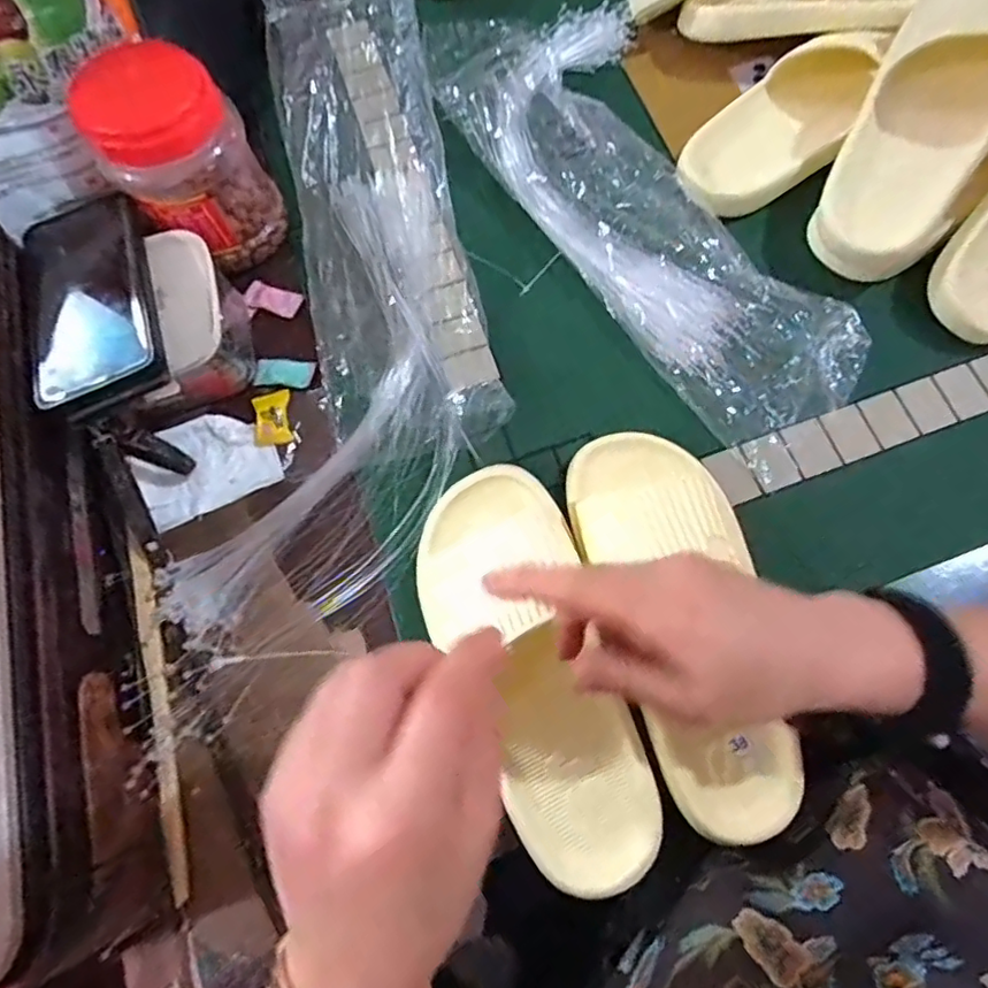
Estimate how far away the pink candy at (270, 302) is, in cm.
51.1
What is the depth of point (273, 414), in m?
0.464
